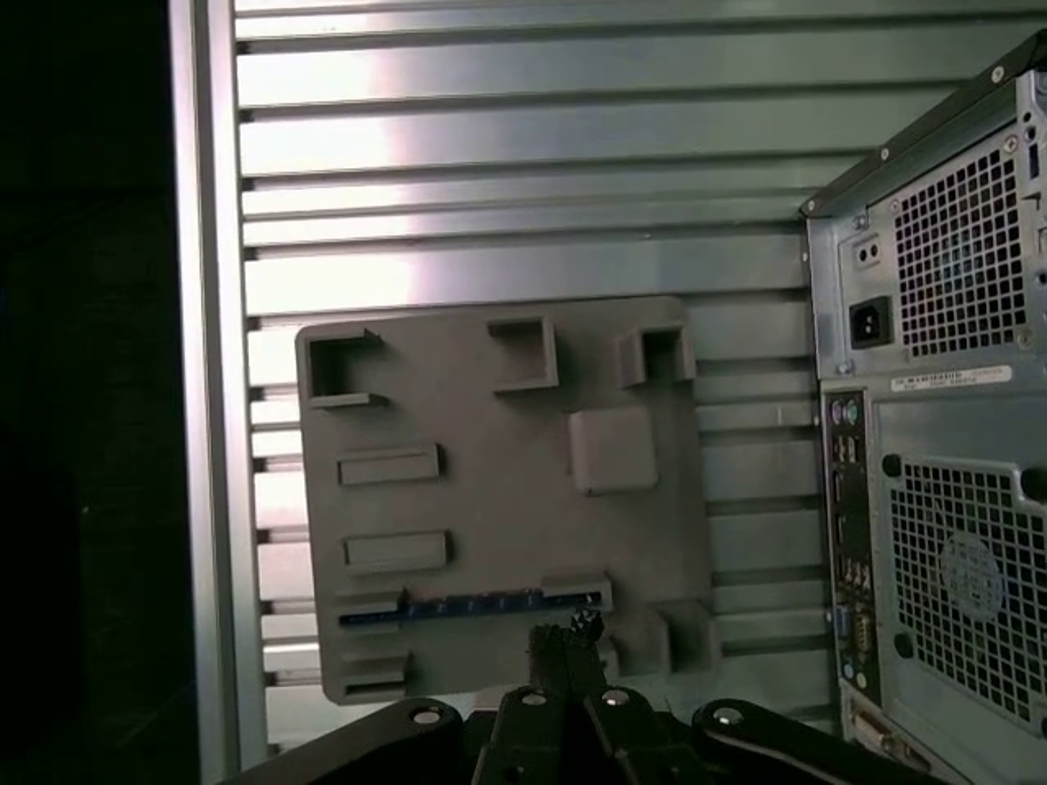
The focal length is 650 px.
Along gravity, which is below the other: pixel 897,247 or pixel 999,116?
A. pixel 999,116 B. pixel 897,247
B. pixel 897,247
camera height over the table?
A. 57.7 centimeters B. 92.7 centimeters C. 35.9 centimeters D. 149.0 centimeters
C. 35.9 centimeters
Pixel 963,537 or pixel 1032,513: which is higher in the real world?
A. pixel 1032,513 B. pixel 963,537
A. pixel 1032,513
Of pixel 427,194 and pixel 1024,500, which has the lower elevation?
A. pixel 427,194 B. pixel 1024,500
A. pixel 427,194
